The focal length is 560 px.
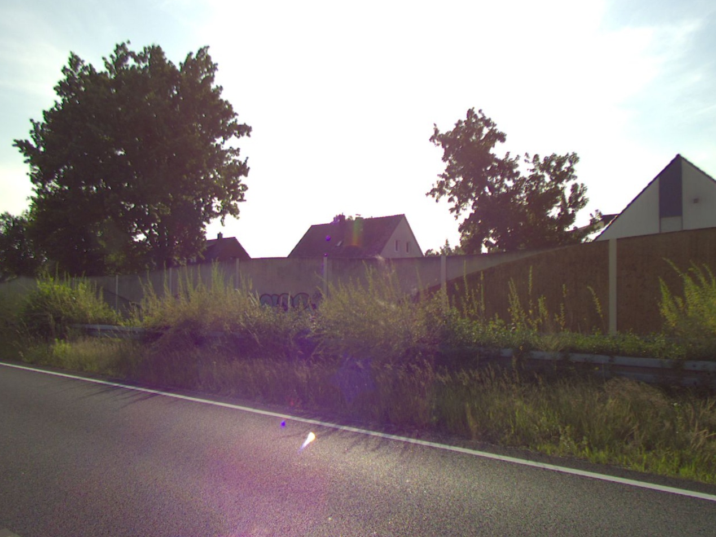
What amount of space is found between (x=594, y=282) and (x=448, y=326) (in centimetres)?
1230

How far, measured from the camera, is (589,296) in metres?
19.3

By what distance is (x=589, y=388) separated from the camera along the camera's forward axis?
276 inches

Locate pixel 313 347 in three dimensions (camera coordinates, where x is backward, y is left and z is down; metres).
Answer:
(-10.11, 0.80, 1.39)

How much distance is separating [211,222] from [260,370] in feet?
110

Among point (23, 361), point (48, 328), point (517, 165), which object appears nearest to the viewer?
point (23, 361)

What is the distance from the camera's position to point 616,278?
18883 millimetres

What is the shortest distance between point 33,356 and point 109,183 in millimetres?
25888

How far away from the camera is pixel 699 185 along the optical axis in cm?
3555

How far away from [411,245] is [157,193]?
26.1 m

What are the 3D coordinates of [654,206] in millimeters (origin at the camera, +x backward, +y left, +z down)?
(-36819, -18301, -3734)

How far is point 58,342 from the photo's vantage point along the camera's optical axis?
1257 cm

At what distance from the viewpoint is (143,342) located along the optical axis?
510 inches

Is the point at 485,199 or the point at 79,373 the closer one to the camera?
the point at 79,373

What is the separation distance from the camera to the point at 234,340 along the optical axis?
1129cm

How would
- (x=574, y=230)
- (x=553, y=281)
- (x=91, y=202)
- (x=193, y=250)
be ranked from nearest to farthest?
1. (x=553, y=281)
2. (x=574, y=230)
3. (x=91, y=202)
4. (x=193, y=250)

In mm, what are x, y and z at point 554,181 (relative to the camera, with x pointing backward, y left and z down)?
(-23286, -7752, -3320)

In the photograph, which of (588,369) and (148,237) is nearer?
(588,369)

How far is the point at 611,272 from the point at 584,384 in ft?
42.6

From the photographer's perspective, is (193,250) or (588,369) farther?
(193,250)

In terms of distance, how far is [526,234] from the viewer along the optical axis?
23.8 metres

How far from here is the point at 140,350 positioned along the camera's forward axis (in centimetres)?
1246

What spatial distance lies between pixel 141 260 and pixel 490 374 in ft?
125
